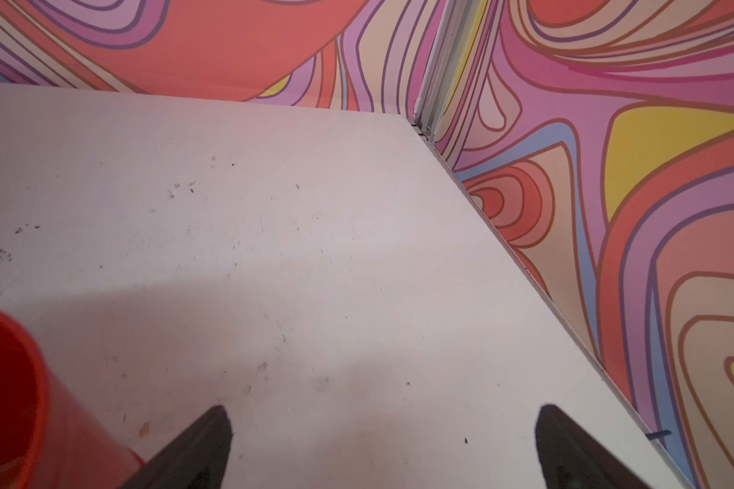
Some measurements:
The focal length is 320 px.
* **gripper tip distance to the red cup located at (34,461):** 3 in
